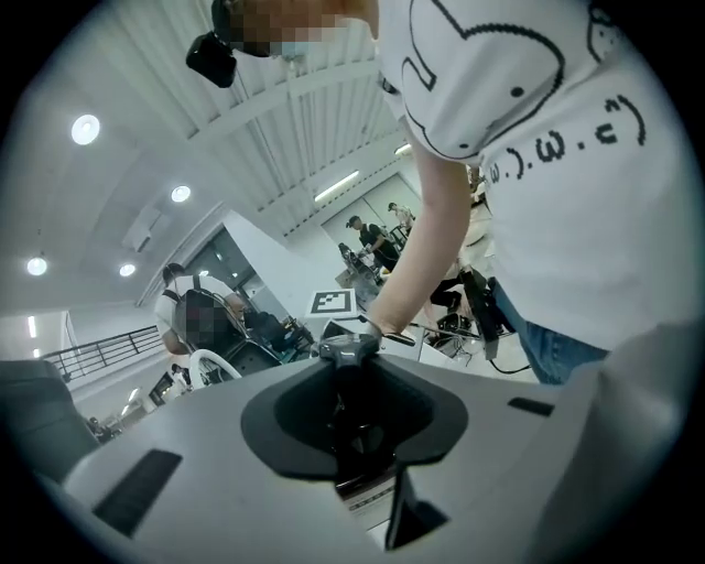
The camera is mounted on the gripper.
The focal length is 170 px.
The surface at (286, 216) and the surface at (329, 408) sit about 4.05 m from each other.
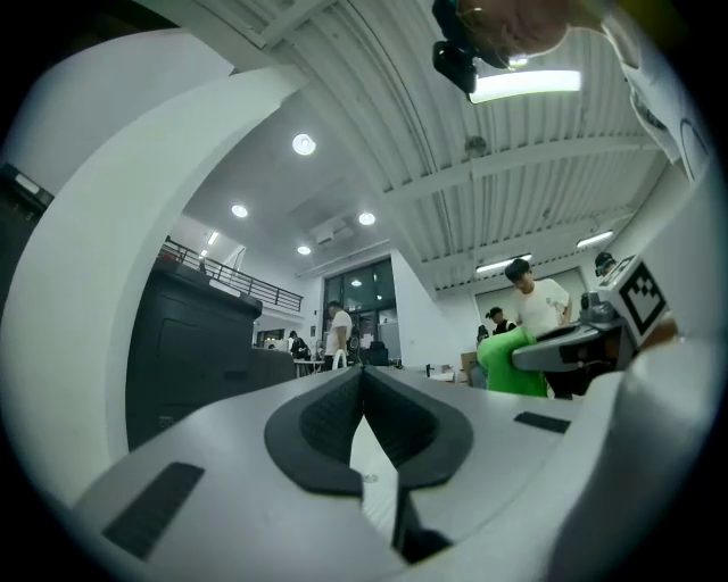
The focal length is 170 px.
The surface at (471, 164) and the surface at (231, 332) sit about 2.20 m from each other.
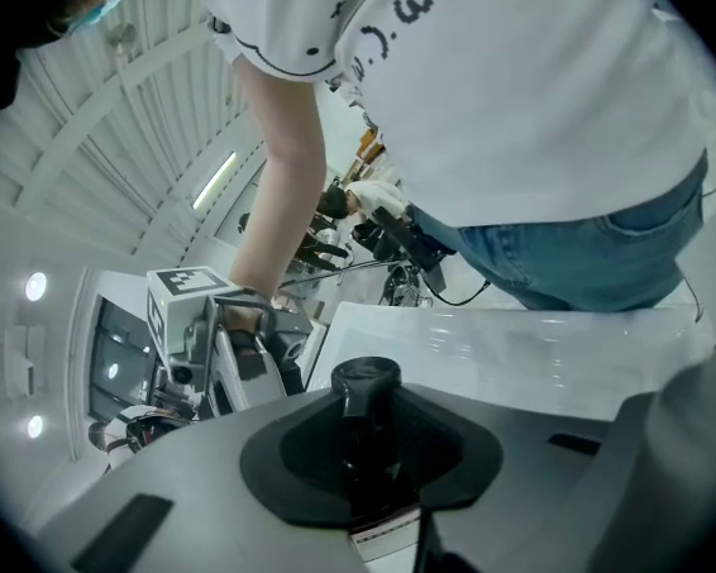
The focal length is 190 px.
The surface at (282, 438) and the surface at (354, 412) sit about 0.04 m from each other.
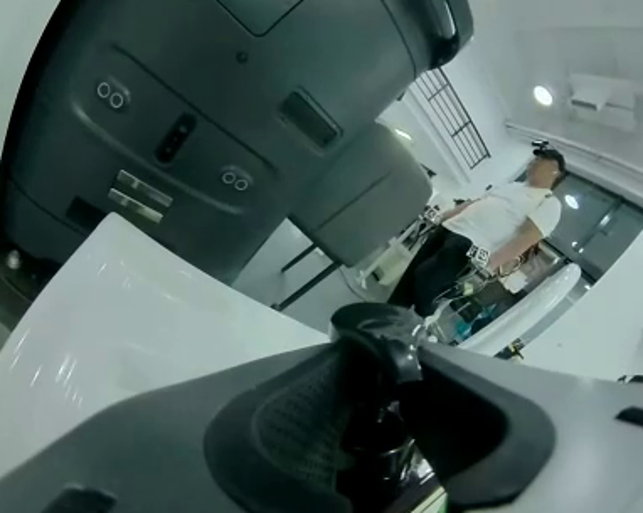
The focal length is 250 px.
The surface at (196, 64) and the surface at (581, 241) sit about 5.62 m from each other.
